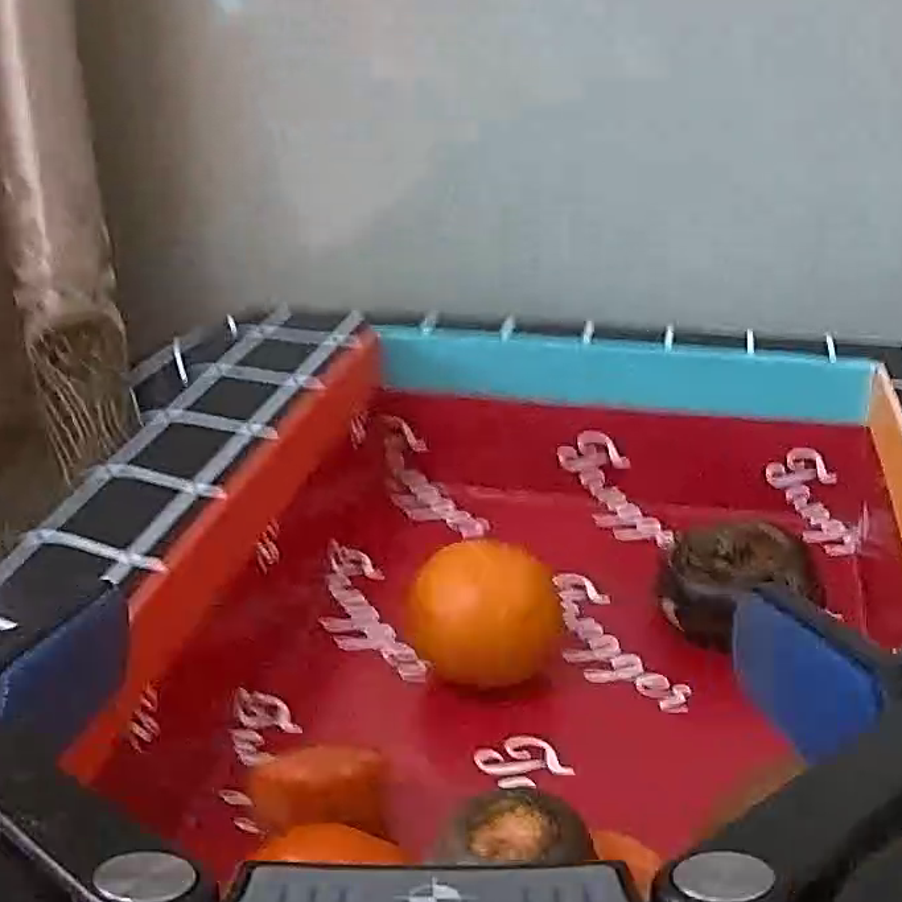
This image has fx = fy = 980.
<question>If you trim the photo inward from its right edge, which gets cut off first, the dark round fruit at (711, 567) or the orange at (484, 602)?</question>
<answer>the dark round fruit</answer>
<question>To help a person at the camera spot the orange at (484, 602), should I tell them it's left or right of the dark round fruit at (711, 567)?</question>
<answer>left</answer>
